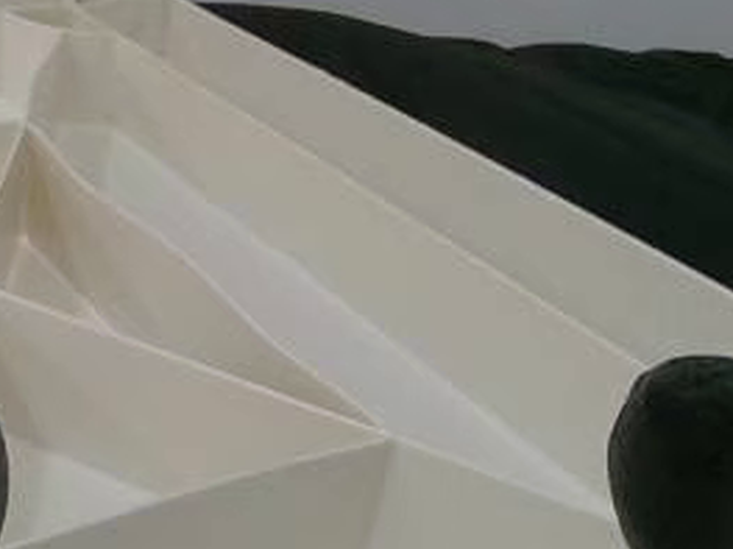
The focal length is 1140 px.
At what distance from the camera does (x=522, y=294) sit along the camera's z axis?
0.909ft

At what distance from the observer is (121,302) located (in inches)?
10.79

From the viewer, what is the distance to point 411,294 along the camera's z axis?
29.7cm

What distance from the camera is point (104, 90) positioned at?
405mm

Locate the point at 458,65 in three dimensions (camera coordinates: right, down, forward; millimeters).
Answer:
(40, -96, 540)

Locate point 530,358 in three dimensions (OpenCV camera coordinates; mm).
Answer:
(37, 20, 270)

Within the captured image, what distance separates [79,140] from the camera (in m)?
0.375

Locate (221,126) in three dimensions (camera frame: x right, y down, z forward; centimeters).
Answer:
(-4.7, -4.7, 36.1)

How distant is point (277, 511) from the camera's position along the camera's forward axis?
191 mm

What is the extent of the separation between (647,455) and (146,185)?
279 millimetres

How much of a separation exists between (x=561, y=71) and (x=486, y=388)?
1.097 ft

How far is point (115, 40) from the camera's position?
40.7 cm

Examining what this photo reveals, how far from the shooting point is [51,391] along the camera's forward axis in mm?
223

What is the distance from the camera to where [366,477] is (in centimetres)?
20.3
